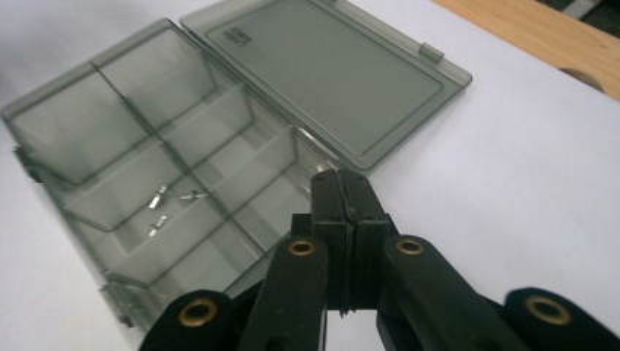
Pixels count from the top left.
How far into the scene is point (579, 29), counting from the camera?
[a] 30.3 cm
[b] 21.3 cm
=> a
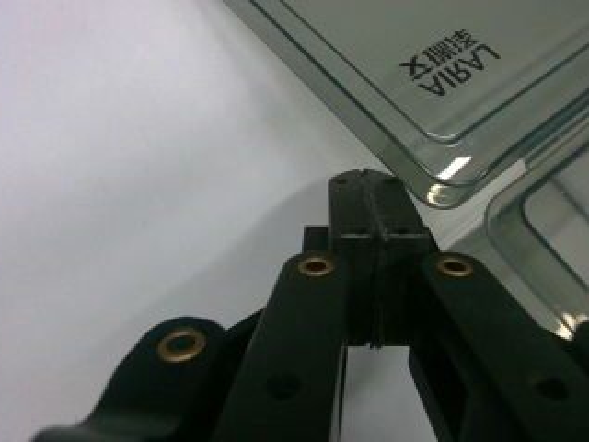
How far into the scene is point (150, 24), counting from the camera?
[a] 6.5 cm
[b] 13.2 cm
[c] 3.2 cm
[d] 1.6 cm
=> b
